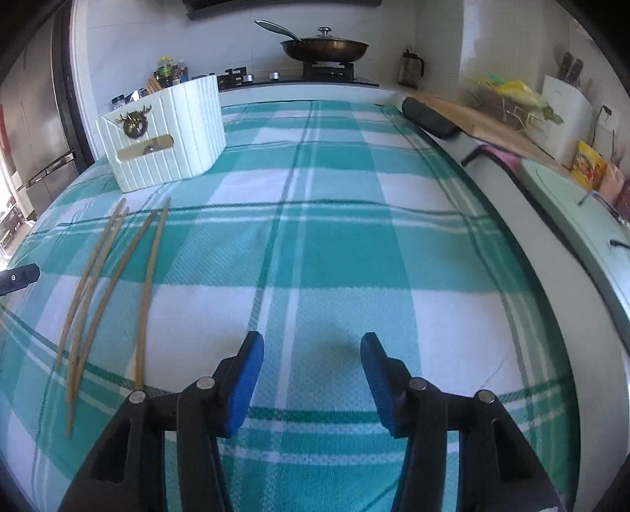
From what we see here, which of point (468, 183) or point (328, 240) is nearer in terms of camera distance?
point (328, 240)

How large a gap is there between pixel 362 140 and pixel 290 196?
0.666ft

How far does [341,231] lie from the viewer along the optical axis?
0.19m

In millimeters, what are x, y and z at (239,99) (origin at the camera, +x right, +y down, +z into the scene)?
(-204, -493, 541)

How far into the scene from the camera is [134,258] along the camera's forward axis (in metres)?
0.17

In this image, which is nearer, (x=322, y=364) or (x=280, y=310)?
(x=322, y=364)

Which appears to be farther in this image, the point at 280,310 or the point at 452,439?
the point at 280,310

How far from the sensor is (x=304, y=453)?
0.09m

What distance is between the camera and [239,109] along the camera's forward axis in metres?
0.52

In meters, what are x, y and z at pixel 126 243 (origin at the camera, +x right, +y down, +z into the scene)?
(-0.184, -0.029, 0.189)

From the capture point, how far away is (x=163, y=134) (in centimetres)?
21.3

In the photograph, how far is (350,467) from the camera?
8.7 centimetres

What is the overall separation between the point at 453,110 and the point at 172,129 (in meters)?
0.42

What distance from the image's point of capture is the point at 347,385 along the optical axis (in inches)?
4.55

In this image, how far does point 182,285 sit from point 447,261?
0.656 feet

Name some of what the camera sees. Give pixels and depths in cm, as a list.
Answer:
- cream holder (165, 134): 21.4 cm
- checked cloth (335, 256): 17.4 cm

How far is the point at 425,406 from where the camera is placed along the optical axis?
0.06 metres

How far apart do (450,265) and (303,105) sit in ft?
1.84
